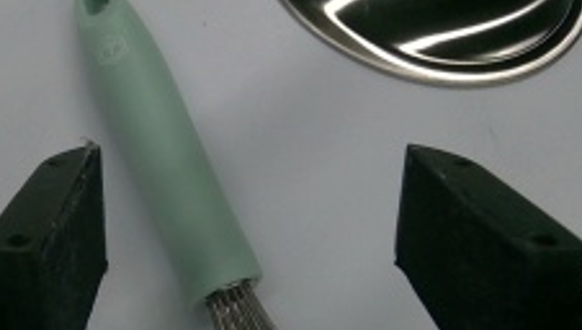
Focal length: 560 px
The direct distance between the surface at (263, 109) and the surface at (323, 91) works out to 2.4 cm.
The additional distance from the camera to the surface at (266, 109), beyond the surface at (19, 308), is 13.5 cm.
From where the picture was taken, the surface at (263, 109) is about 20.1 cm away.
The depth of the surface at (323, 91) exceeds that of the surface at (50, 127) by 3.1 cm.
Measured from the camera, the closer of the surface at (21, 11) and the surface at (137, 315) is the surface at (137, 315).
